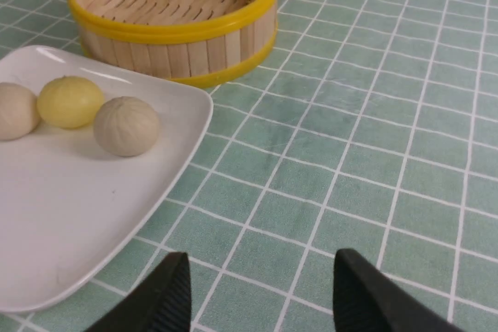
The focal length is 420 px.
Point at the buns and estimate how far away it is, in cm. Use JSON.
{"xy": [126, 126], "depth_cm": 32.3}
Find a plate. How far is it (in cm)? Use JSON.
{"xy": [32, 221], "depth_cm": 30.6}
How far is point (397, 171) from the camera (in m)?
0.340
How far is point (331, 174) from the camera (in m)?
0.338
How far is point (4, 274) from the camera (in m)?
0.277
